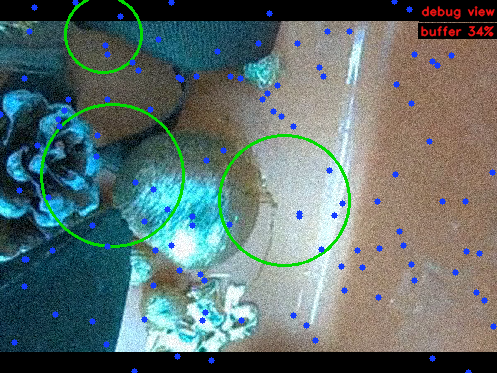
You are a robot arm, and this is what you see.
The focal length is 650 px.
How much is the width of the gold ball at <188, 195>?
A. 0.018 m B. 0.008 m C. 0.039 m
C. 0.039 m
